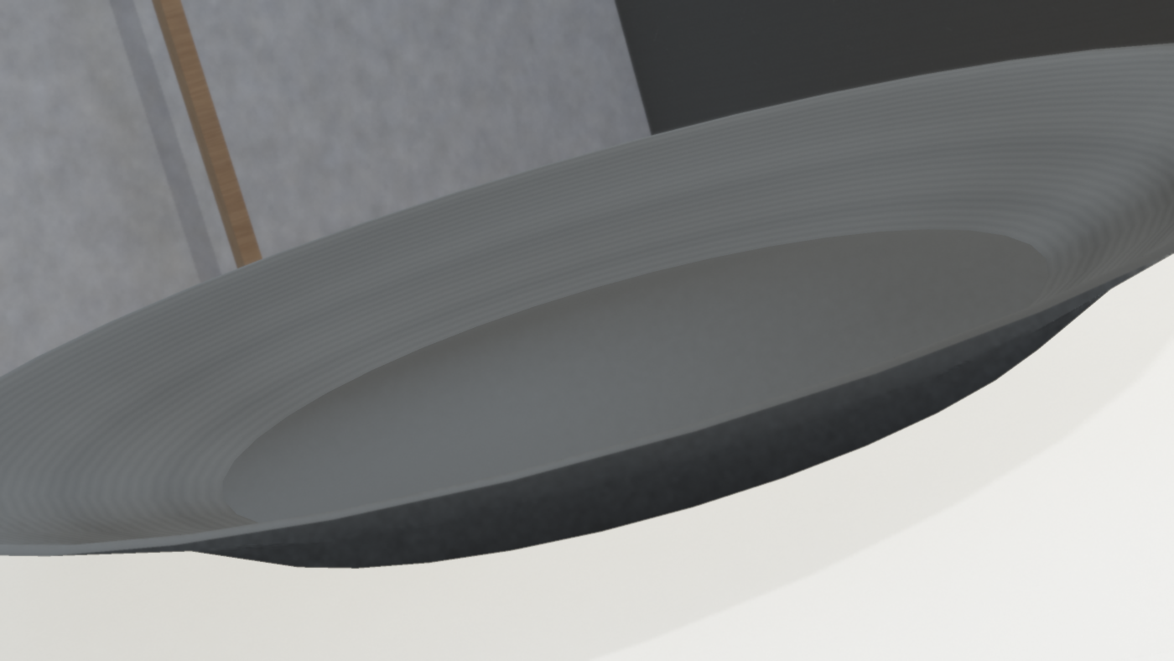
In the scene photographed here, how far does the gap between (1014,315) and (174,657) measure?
0.362ft

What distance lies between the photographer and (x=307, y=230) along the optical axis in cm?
393.7

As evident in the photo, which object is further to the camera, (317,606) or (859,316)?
(859,316)

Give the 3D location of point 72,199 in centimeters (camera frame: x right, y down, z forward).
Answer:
(-83.4, -21.3, 356.1)

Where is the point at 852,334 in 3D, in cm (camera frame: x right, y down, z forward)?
(3.8, 0.1, 31.1)

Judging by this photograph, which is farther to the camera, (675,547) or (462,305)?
(462,305)

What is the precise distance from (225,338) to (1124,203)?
0.521 ft

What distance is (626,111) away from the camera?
4.632 m

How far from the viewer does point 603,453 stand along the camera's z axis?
0.725 feet

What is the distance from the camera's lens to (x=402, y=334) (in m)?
0.390

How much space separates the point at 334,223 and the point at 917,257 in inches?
144.92

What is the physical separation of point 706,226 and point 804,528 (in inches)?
6.18

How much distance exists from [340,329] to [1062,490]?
7.19 inches

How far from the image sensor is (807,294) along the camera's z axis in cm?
34.2

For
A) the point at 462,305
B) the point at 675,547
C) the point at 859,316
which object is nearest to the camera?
the point at 675,547

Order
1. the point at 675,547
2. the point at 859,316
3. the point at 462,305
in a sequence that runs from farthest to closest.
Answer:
the point at 462,305 > the point at 859,316 > the point at 675,547

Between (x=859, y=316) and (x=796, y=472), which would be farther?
(x=859, y=316)

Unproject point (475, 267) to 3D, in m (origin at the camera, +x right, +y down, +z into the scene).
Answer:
(-0.021, -0.012, 0.408)

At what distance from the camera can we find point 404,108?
4141mm

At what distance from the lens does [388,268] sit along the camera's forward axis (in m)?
0.411

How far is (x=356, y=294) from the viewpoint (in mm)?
403

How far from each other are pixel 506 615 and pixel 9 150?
3369mm

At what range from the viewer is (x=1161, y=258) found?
23.6cm
